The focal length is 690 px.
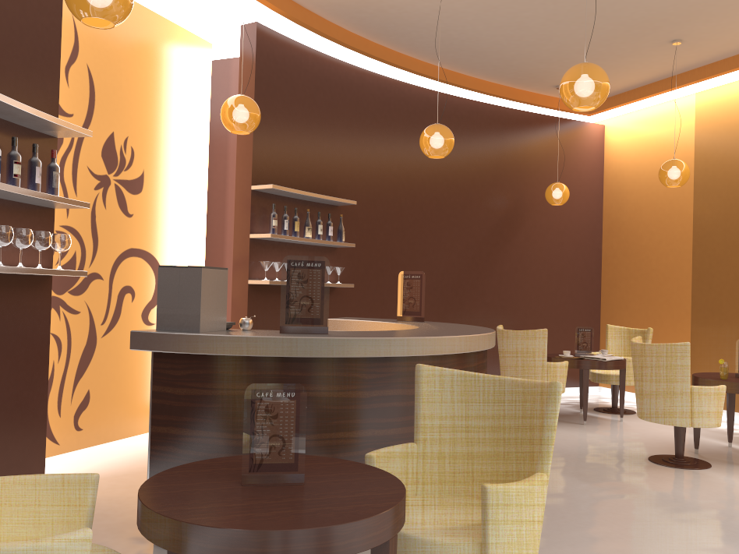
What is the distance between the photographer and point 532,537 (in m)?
2.50

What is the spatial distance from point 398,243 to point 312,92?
201cm

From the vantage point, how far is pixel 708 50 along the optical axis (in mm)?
7334

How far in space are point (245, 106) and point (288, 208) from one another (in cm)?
181

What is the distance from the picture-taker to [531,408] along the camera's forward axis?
2.81 meters

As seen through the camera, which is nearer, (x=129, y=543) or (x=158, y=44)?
(x=129, y=543)

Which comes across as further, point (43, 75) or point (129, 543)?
point (43, 75)

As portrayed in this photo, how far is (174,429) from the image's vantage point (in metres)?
3.48

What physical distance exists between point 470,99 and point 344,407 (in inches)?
241

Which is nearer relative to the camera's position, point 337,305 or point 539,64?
point 337,305

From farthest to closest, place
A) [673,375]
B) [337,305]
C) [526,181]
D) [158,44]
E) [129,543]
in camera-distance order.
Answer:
[526,181] > [337,305] > [158,44] > [673,375] > [129,543]

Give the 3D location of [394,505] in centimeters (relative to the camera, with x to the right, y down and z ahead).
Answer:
(8, 70, 212)

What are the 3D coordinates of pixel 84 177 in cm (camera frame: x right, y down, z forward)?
(-228, -80, 554)

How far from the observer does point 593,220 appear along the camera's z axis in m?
9.71

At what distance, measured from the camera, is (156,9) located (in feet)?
20.9

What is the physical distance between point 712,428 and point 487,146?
4.21 meters

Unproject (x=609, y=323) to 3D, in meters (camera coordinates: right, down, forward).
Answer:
(3.33, 0.65, 9.58)

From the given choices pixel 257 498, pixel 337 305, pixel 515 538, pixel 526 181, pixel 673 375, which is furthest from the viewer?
pixel 526 181

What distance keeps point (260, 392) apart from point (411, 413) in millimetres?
1548

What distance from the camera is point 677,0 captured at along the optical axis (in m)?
6.14

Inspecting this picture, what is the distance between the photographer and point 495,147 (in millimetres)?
8935

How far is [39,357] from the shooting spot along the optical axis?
13.9ft

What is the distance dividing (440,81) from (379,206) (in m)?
1.74
